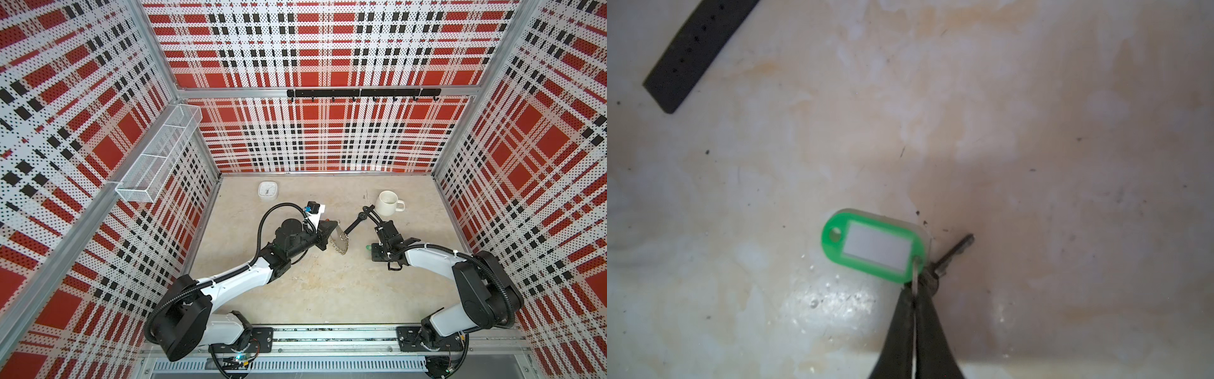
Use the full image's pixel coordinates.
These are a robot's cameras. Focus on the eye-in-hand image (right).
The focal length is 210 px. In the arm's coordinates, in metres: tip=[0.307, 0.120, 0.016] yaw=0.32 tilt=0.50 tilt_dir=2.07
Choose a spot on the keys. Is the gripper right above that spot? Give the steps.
Keys: at (877, 251)
Where the gripper would land: (913, 300)
Offset right in the image: about -0.017 m
Offset up in the image: about 0.021 m
Image right, in the arm's axes = (cos(yaw), sin(yaw)) = (cos(0.32), sin(0.32)) = (0.949, 0.315)
Image up, in the arm's axes = (-sin(yaw), cos(yaw)) = (-0.315, 0.949)
Move = offset right * image right + offset up * image up = -0.017 * (0.949, 0.315) + 0.021 * (-0.315, 0.949) = (-0.023, 0.015) m
Goal = tip + move = (0.307, 0.120) + (-0.023, 0.015) = (0.284, 0.135) m
Distance to move = sqrt((-0.023)^2 + 0.015^2) = 0.027 m
Lined up (within 0.02 m)? 0.027 >= 0.02, so no
